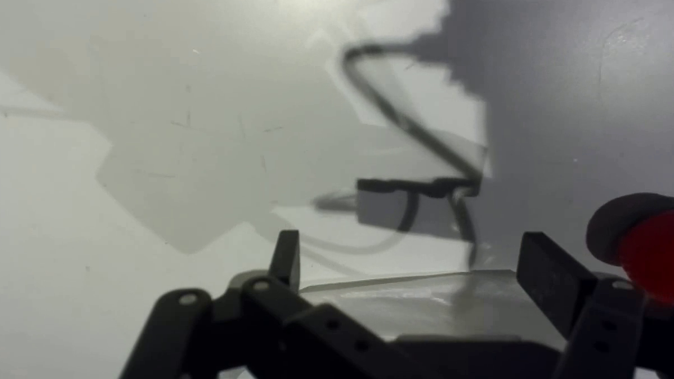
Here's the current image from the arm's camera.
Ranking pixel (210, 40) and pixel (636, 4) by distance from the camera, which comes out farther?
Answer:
Pixel (210, 40)
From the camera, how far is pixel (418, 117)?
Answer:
Approx. 8.4 in
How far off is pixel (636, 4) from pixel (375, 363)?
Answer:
Approx. 7.5 in
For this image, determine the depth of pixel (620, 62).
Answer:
Approx. 7.3 in
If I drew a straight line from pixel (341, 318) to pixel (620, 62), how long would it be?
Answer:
Approx. 7.0 in
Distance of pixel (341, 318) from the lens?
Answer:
Approx. 3.7 in
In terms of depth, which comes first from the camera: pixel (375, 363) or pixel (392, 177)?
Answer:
Pixel (375, 363)
